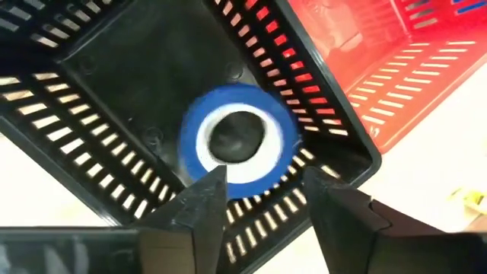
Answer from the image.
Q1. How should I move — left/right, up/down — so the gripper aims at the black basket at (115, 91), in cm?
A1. Left 8.4 centimetres, up 3.3 centimetres

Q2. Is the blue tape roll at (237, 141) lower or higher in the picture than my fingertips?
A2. Higher

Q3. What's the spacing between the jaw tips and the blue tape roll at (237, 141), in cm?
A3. 4.5 centimetres

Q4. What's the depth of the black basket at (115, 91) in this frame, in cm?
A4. 14.0 centimetres

